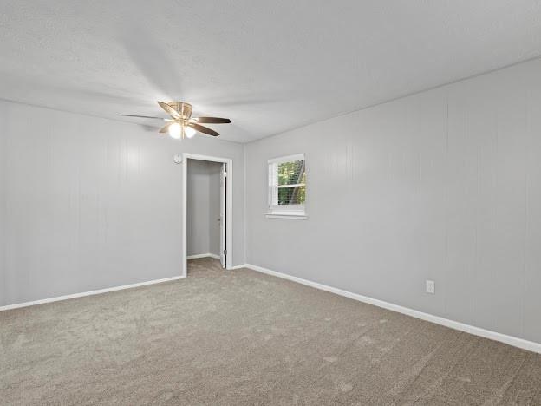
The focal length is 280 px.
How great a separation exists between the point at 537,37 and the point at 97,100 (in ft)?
13.8

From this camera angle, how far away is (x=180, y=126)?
11.0 ft

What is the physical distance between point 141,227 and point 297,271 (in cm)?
254

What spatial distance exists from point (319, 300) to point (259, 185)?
8.01ft

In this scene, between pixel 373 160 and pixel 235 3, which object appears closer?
pixel 235 3

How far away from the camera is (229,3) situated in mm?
1746

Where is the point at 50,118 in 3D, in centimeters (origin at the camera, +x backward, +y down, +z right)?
(-358, -109, -283)

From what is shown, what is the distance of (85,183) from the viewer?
151 inches

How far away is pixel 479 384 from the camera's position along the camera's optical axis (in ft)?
6.33

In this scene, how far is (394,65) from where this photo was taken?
251 centimetres

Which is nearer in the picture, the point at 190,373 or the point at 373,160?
the point at 190,373

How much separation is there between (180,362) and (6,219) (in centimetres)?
289

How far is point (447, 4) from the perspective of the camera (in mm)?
1755

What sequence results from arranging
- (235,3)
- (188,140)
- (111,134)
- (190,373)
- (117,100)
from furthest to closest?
(188,140) > (111,134) > (117,100) > (190,373) > (235,3)

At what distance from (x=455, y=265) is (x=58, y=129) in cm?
497

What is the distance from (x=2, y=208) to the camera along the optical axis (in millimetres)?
3289

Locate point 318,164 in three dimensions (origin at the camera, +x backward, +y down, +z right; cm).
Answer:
(-415, -58, 72)

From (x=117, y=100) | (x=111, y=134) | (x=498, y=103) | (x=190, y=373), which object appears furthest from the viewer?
(x=111, y=134)

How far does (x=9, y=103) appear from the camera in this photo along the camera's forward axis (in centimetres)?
333

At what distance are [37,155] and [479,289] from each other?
5198 millimetres

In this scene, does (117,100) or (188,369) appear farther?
(117,100)

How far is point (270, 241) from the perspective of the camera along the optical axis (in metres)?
5.04

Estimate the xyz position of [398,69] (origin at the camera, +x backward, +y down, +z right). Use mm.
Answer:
(-2591, -1240, 1191)
